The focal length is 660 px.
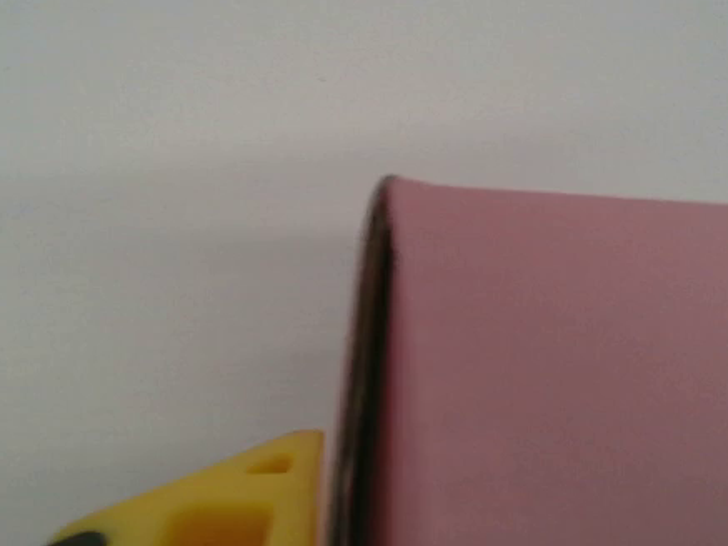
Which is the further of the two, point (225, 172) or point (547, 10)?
point (547, 10)

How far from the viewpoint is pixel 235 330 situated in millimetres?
161

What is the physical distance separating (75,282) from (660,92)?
0.18 m

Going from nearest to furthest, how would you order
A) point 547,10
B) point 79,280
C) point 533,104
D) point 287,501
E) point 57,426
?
point 287,501
point 57,426
point 79,280
point 533,104
point 547,10

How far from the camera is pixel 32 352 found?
15.7 centimetres

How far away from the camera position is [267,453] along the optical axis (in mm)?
84

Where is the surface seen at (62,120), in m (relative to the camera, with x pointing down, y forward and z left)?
(-0.048, 0.200, 0.095)

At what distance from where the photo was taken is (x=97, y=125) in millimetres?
199

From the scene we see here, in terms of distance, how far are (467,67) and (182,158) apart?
0.320 feet

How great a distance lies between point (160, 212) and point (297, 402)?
69mm

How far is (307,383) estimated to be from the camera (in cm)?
15.4

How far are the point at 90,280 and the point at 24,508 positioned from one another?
0.06 m

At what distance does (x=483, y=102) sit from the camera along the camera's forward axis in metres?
0.20

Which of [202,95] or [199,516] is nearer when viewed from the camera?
[199,516]

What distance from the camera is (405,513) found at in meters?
0.07

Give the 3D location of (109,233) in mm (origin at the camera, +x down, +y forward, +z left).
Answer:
(-11, 177, 70)

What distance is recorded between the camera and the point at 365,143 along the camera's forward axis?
0.20m

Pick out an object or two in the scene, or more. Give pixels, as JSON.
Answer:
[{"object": "card", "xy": [622, 410]}]
